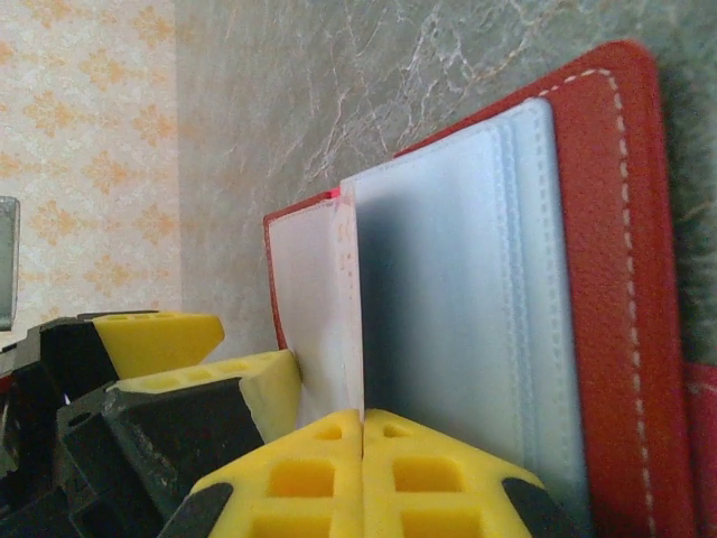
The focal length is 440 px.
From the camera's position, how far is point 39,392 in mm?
160

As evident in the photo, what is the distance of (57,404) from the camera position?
0.164m

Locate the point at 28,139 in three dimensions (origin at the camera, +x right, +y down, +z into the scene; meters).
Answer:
(-0.434, -0.163, 0.562)

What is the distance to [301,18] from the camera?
171 mm

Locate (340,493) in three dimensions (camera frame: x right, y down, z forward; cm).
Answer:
(-0.3, 3.2, 6.1)

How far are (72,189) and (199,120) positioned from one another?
0.946ft

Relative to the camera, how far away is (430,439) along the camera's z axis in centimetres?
7.6

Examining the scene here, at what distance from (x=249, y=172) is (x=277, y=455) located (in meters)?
0.206

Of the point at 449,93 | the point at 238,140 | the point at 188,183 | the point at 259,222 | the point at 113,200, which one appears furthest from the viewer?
the point at 113,200

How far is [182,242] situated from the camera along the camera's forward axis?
58.8cm

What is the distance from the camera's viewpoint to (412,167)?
0.295ft

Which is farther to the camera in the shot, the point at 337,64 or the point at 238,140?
the point at 238,140

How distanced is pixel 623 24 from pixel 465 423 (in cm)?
6.9

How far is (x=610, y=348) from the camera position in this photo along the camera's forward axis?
58mm

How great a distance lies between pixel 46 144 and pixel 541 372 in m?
0.695

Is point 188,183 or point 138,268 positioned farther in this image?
point 138,268

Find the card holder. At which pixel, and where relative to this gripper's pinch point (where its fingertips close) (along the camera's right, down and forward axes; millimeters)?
[627, 281], offset (34, -33, -38)

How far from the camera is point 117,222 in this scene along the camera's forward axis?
1.999ft
